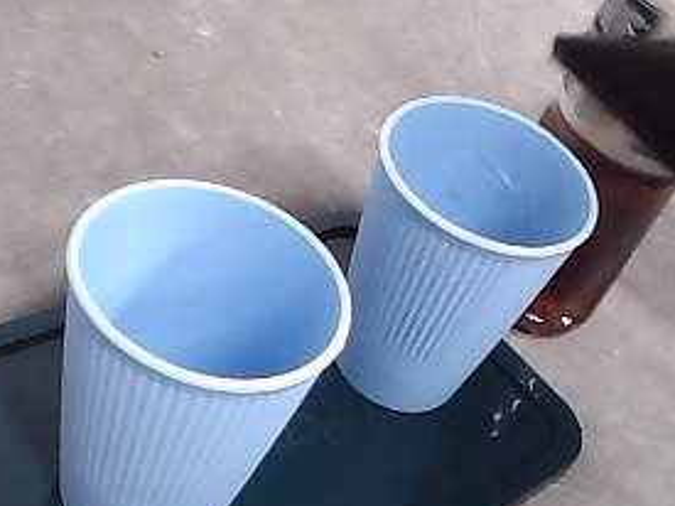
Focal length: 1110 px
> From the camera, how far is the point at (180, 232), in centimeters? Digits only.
35.9
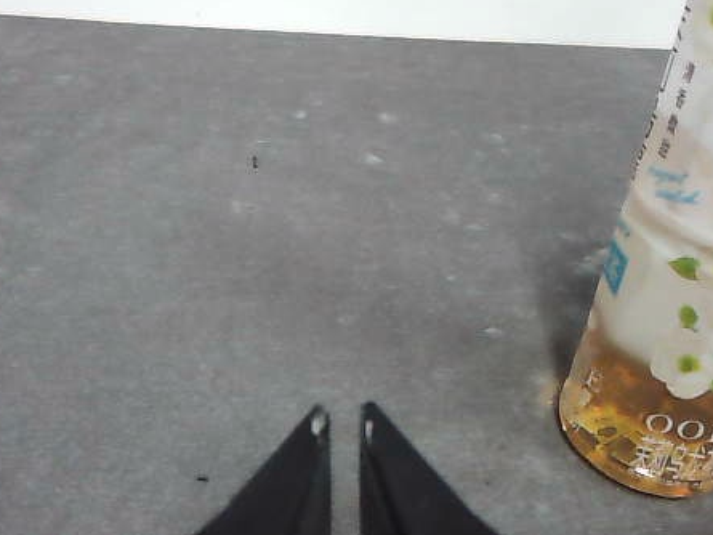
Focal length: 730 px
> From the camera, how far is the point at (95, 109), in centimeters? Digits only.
51.3
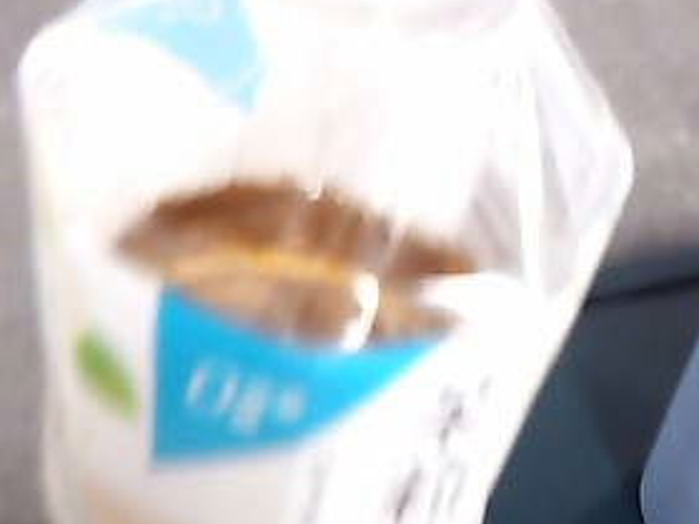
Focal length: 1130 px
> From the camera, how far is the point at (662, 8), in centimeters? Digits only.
46.3
